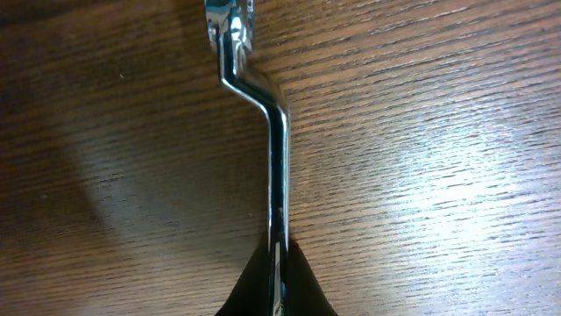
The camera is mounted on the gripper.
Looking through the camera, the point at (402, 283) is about 4.0 in away.
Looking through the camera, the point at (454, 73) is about 2.8 in away.
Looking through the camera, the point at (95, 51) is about 2.8 in away.
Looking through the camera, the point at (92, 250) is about 3.9 in away.
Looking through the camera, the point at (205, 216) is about 3.6 in away.
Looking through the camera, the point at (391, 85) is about 2.9 in away.
